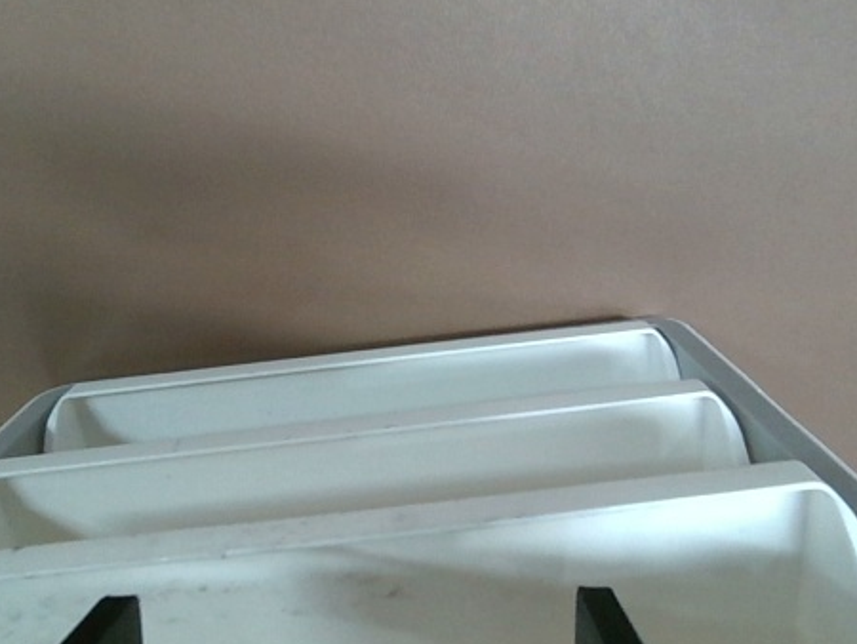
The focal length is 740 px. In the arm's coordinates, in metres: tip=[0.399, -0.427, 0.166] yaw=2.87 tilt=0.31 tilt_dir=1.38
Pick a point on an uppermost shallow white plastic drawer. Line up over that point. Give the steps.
Uppermost shallow white plastic drawer: at (406, 378)
Where the gripper would land: (365, 558)
Offset right in the picture ≈ 0.014 m
Offset up in the picture ≈ -0.019 m (as if seen from straight overhead; perspective puts the point's pixel above the landing spot)
Picture right, in the arm's axes = (cos(yaw), sin(yaw)) = (cos(2.87), sin(2.87)) = (-0.963, 0.268)
Picture up, in the arm's axes = (-sin(yaw), cos(yaw)) = (-0.268, -0.963)
Move = offset right × picture right + offset up × picture up = 0.014 × (-0.963, 0.268) + (-0.019) × (-0.268, -0.963) = (-0.008, 0.022) m
New position = tip + move = (0.399, -0.427) + (-0.008, 0.022) = (0.391, -0.405) m
Distance to move = √((-0.008)² + 0.022²) = 0.023 m
Already lined up (within 0.02 m)? 0.023 ≥ 0.02, so no
